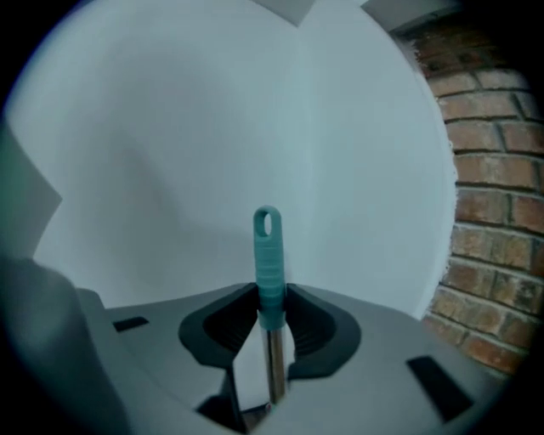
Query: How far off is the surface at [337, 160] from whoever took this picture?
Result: Roughly 0.131 meters.
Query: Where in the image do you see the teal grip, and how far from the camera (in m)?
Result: [269, 276], 0.096 meters
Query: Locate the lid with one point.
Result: I can't see the lid here.
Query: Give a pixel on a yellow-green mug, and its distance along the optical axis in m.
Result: No yellow-green mug in view, so I can't say.
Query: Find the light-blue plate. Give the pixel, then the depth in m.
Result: There isn't a light-blue plate in this view.
